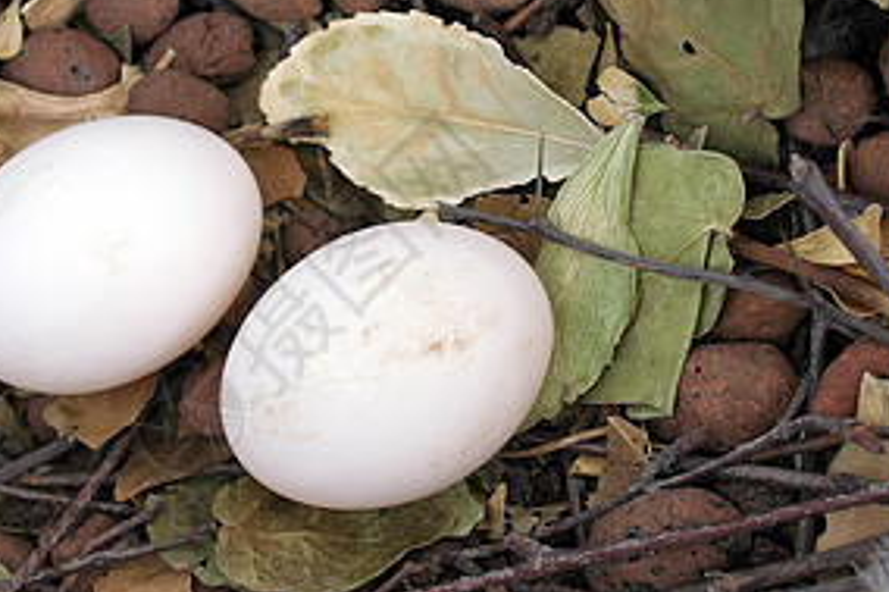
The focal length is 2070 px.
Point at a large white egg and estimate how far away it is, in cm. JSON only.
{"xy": [386, 364], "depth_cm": 21.9}
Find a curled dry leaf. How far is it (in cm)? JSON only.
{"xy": [427, 108], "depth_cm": 24.5}
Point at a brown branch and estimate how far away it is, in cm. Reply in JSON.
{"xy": [452, 590], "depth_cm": 22.3}
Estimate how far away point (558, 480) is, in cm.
24.1
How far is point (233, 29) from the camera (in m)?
0.250
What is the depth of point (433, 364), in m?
0.219
